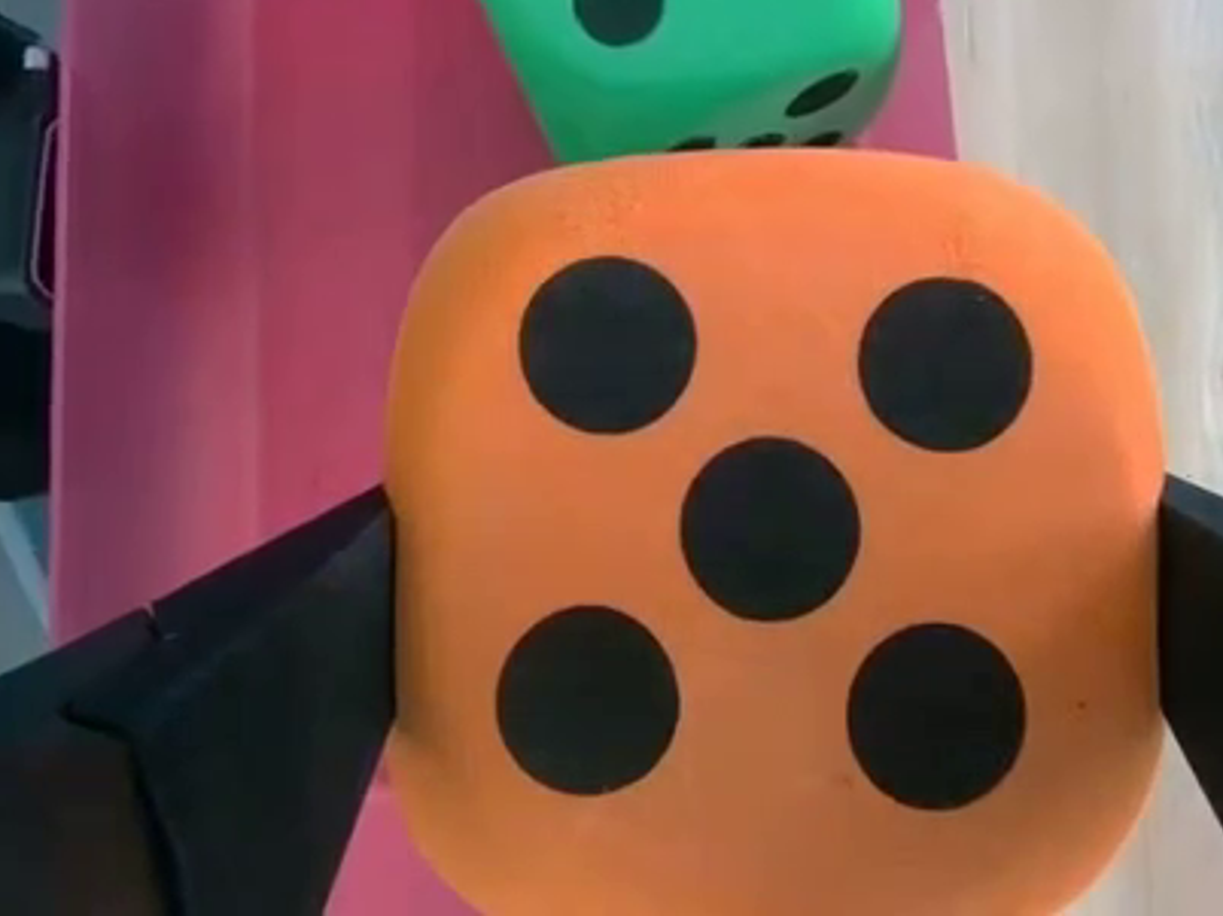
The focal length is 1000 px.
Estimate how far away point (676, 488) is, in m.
0.10
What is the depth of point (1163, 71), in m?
0.27
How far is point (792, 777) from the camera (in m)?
0.09
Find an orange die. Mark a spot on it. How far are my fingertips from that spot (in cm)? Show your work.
Where the fingertips would meet: pixel (791, 533), depth ≈ 10.9 cm
Orange die: pixel (771, 527), depth ≈ 9.5 cm
Ahead = object depth − fingertip depth = 9.5 − 10.9 = -1.4 cm
Right of the fingertips ≈ -0.3 cm
Down from the fingertips ≈ -0.3 cm
Straight-line distance = √(ahead² + right² + down²) = √((-1.4)² + (-0.3)² + (-0.3)²) = 1.5 cm
